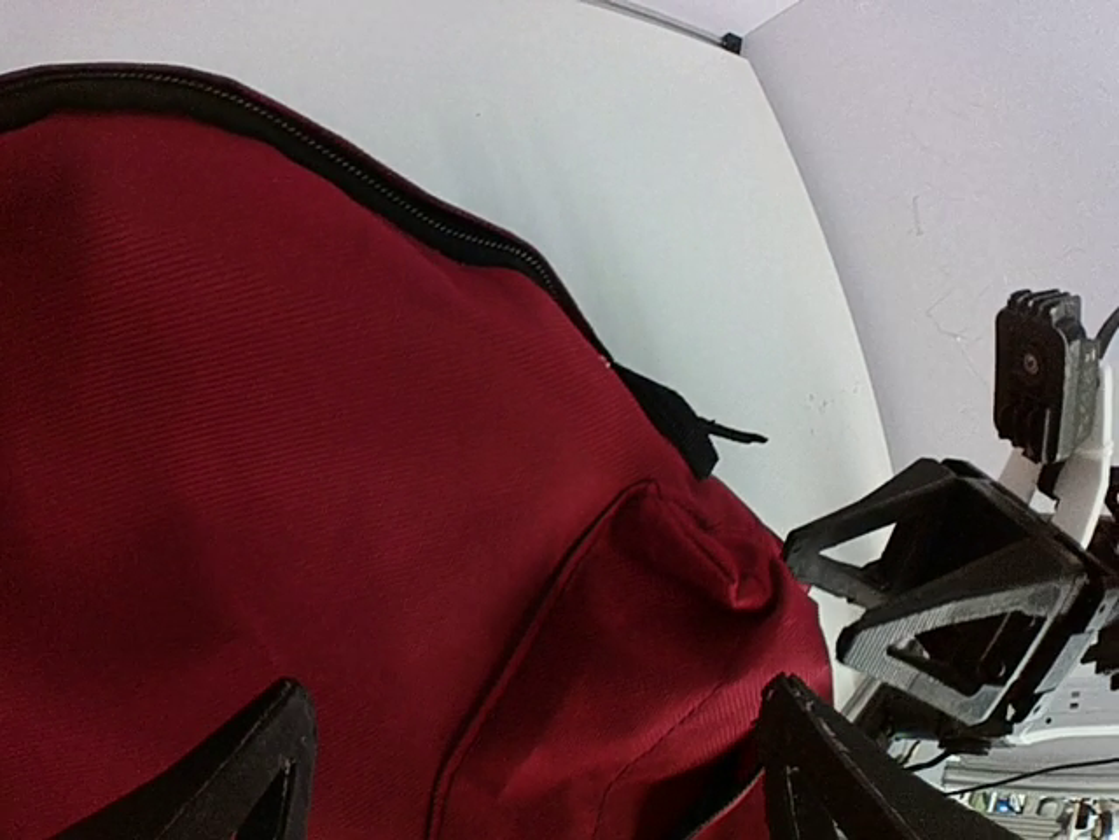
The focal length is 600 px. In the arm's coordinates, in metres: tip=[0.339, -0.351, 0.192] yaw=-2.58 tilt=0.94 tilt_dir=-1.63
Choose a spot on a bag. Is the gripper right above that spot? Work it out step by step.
Bag: at (207, 427)
Spot straight below the gripper: (285, 617)
Gap right in the picture ≈ -0.055 m
Gap up in the picture ≈ 0.048 m
Picture right, in the arm's axes = (cos(yaw), sin(yaw)) = (cos(-2.58), sin(-2.58)) = (-0.846, -0.533)
Picture up, in the arm's axes = (-sin(yaw), cos(yaw)) = (0.533, -0.846)
Move = gap right * picture right + gap up * picture up = -0.055 * (-0.846, -0.533) + 0.048 * (0.533, -0.846) = (0.072, -0.011) m
Target = tip + move = (0.339, -0.351) + (0.072, -0.011) = (0.411, -0.362) m
Length of the move = sqrt(0.072^2 + (-0.011)^2) = 0.073 m
Lined up (within 0.02 m)? 0.073 >= 0.02, so no
